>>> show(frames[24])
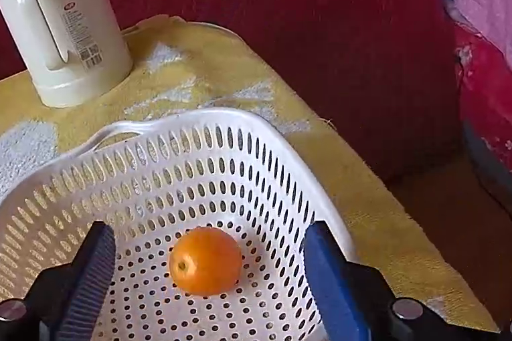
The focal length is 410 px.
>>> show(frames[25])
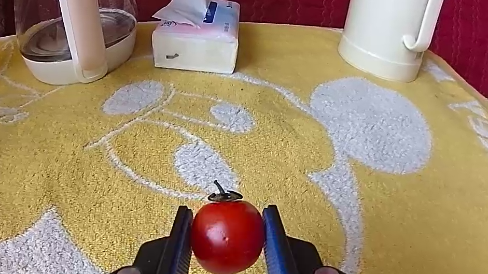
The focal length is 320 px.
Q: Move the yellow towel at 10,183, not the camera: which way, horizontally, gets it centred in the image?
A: right
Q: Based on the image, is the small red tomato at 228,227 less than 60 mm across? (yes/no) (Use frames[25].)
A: Yes
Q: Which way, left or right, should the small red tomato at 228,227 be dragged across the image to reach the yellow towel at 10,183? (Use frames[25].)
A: left
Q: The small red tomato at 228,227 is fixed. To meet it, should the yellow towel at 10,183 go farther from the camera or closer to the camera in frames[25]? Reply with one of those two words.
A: closer
